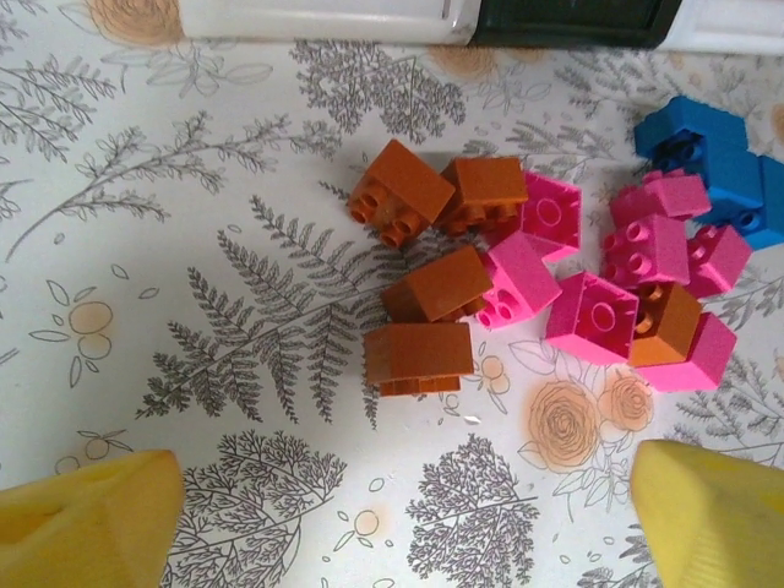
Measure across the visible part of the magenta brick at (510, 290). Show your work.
Real size ≈ 3.0 cm
Edge pixels: (485, 254), (529, 318)
Apparent size = sqrt((529 - 485)^2 + (318 - 254)^2) = 78 px
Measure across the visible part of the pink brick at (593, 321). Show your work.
Real size ≈ 3.6 cm
Edge pixels: (582, 358), (606, 282)
Apparent size = sqrt((606 - 582)^2 + (358 - 282)^2) = 80 px
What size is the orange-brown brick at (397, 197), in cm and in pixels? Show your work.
Real size ≈ 3.1 cm
Edge pixels: (366, 172), (431, 224)
Apparent size = sqrt((431 - 366)^2 + (224 - 172)^2) = 83 px
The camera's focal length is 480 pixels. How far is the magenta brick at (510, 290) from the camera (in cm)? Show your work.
Distance = focal length * real size / apparent size = 480 * 3.0 / 78 = 18.5 cm
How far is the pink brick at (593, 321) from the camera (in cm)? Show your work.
Distance = focal length * real size / apparent size = 480 * 3.6 / 80 = 21.6 cm
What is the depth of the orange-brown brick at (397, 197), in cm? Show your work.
Distance = focal length * real size / apparent size = 480 * 3.1 / 83 = 17.9 cm
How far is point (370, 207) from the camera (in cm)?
18.5
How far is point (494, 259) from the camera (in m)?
0.186
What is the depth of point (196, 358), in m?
0.170
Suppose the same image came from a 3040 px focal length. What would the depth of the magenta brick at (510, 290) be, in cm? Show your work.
Distance = focal length * real size / apparent size = 3040 * 3.0 / 78 = 116.9 cm
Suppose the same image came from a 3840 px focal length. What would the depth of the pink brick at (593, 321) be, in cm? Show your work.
Distance = focal length * real size / apparent size = 3840 * 3.6 / 80 = 172.8 cm
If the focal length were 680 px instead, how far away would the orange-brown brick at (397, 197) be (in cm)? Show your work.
Distance = focal length * real size / apparent size = 680 * 3.1 / 83 = 25.4 cm
